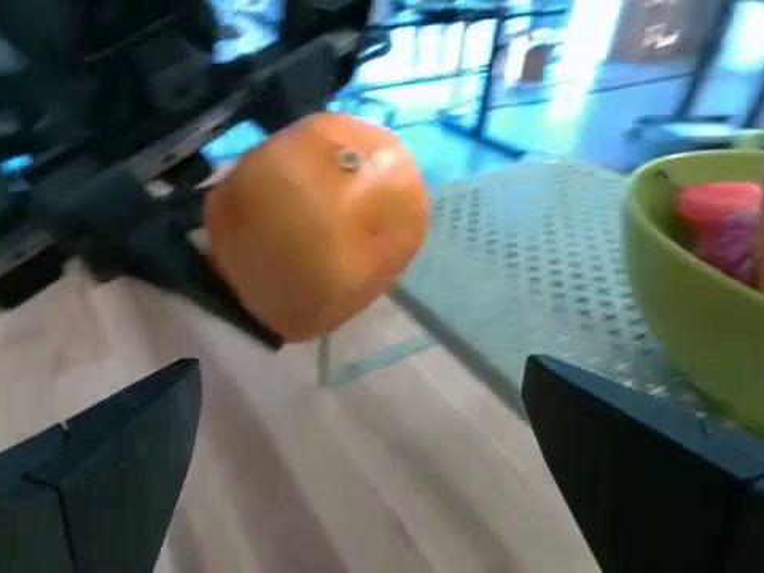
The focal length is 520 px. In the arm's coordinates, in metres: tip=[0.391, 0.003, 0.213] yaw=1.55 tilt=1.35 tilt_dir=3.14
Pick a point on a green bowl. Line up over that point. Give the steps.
Green bowl: pixel (739, 339)
Where the gripper would land: below the picture
Gap right in the picture ~ 0.106 m
Gap up in the picture ~ 0.032 m
Picture right, in the arm's axes = (cos(yaw), sin(yaw)) = (cos(1.55), sin(1.55)) = (0.021, 1.000)
Picture up, in the arm's axes = (-sin(yaw), cos(yaw)) = (-1.000, 0.021)
Move = gap right * picture right + gap up * picture up = 0.106 * (0.021, 1.000) + 0.032 * (-1.000, 0.021) = (-0.030, 0.107) m
Target = tip + move = (0.391, 0.003) + (-0.030, 0.107) = (0.361, 0.110) m
Length of the move = sqrt((-0.030)**2 + 0.107**2) = 0.111 m
Lined up before the move (within 0.02 m)? 0.111 >= 0.02, so no
